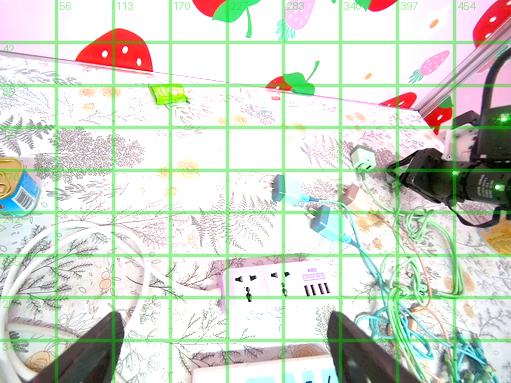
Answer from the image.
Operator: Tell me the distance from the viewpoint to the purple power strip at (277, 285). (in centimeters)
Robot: 28.2
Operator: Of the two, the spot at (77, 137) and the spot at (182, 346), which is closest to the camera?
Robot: spot at (182, 346)
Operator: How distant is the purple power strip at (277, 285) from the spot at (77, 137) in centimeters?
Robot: 37.8
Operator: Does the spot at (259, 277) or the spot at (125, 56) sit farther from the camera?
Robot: spot at (125, 56)
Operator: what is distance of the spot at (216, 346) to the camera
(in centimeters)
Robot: 24.8
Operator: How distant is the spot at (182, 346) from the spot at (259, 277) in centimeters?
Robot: 11.8
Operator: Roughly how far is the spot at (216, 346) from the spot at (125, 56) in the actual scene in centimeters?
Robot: 55.0
